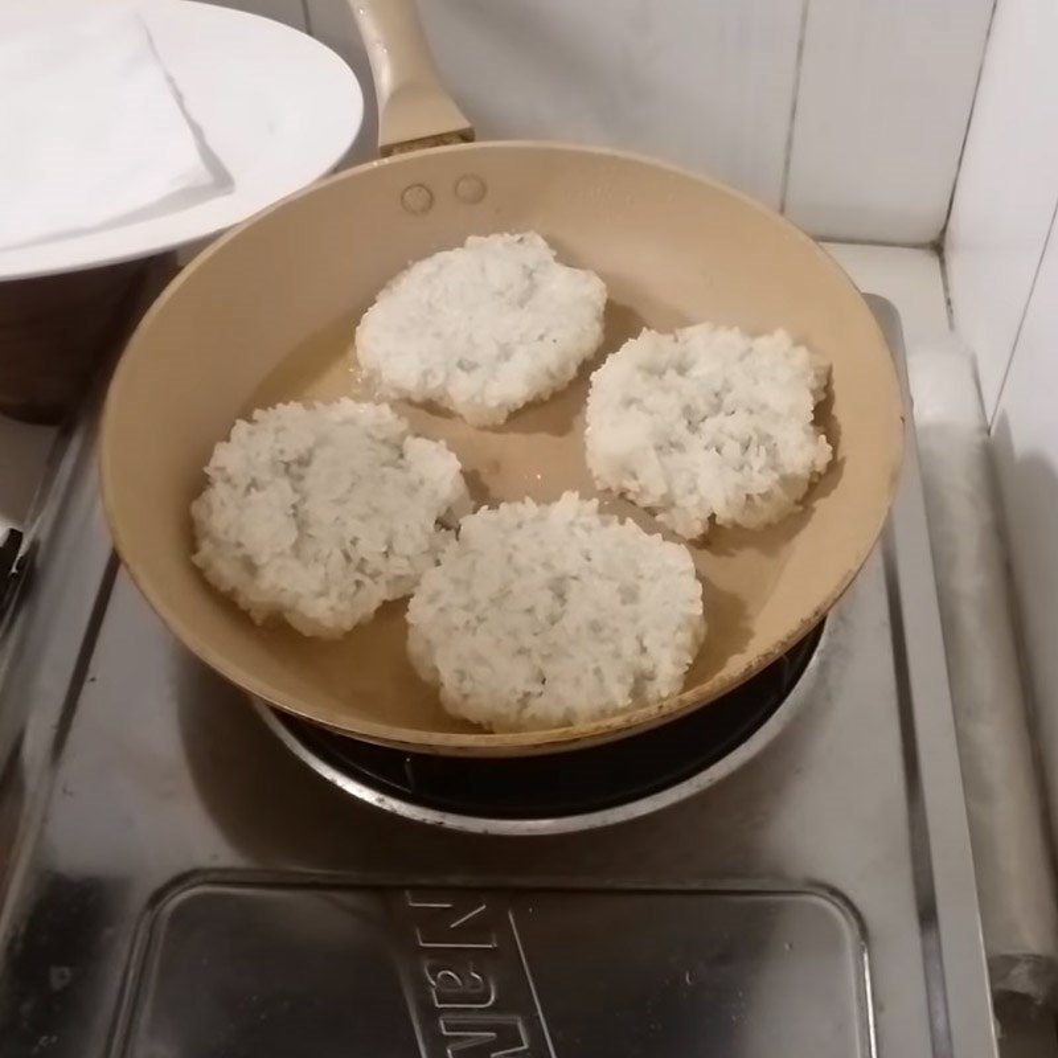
Find the true width of the white rice patty at pixel 556,616. In millimeters, please.
97 mm or so.
Does the width of the pan rim at pixel 540,735 exceed 400 mm? Reply YES or NO.
NO
